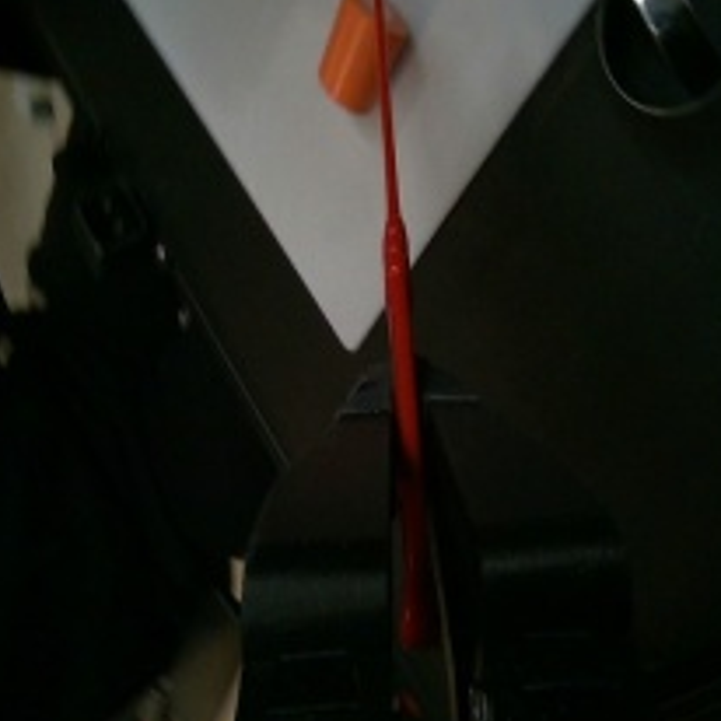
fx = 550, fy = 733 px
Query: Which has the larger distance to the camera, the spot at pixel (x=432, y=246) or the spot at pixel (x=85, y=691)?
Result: The spot at pixel (x=85, y=691)
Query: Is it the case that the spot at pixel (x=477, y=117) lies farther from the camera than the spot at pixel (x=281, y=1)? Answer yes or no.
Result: No
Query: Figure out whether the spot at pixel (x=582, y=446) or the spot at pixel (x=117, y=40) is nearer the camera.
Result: The spot at pixel (x=582, y=446)
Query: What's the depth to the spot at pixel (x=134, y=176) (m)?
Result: 0.445 m
